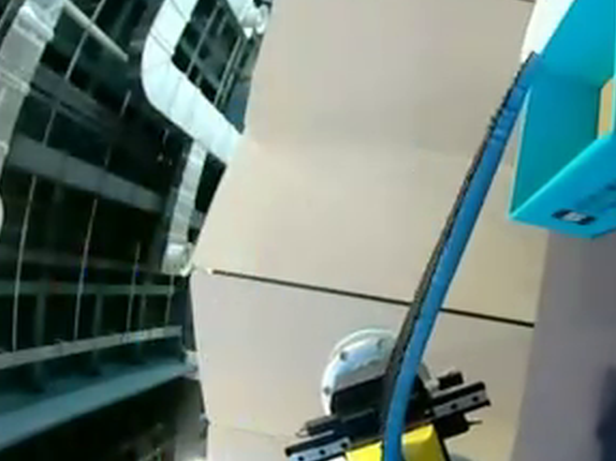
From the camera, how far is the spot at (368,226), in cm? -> approximately 171.6 centimeters
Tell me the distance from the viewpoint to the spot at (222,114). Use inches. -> approximately 304.3 inches
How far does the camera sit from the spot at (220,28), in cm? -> approximately 700.6 centimeters
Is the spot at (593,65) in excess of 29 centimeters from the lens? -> yes
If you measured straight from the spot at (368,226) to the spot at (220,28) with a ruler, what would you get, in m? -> approximately 6.541 meters
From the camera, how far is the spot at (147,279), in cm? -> approximately 747.2 centimeters
